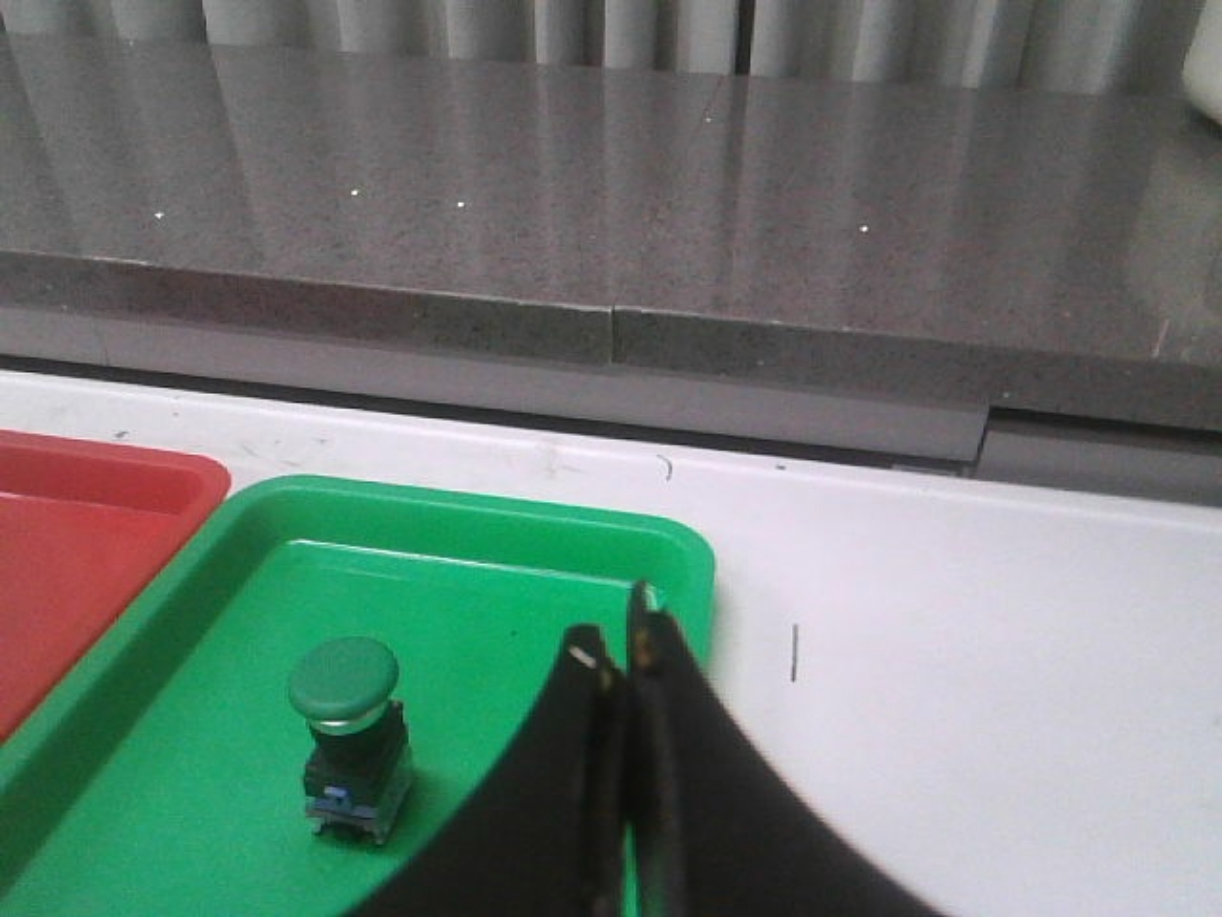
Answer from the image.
The true width of the green cap located at (346, 677) is 4 cm.
